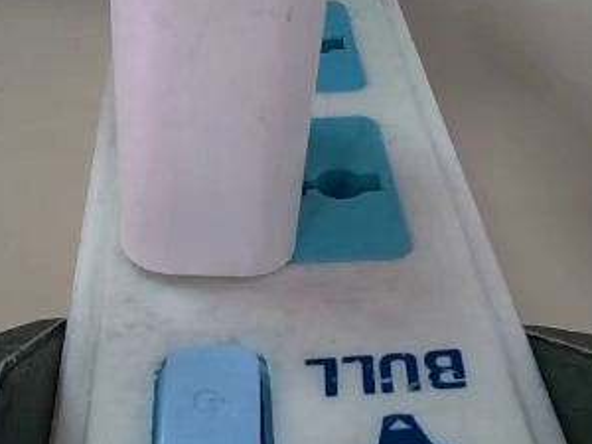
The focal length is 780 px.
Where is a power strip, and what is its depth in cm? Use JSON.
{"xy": [401, 433], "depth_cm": 8.3}
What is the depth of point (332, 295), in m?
0.097
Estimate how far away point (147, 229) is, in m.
0.093
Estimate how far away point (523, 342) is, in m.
0.091
